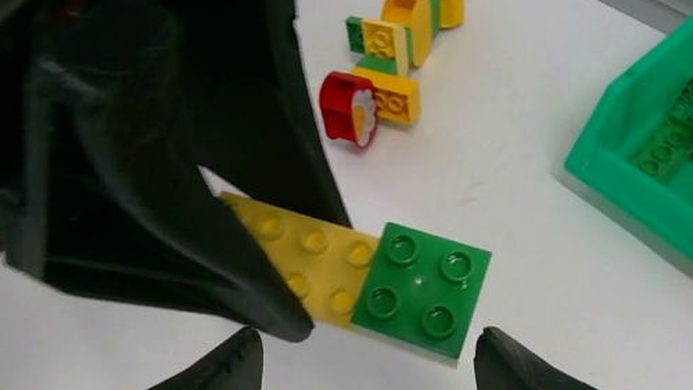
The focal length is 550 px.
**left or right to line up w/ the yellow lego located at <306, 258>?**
Left.

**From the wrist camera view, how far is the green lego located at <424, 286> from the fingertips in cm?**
Around 2.2 cm.

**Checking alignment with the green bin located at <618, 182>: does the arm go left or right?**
Right.

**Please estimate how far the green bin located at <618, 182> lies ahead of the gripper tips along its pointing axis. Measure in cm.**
Around 20.7 cm.

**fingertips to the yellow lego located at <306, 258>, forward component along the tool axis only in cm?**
Around 3.7 cm.

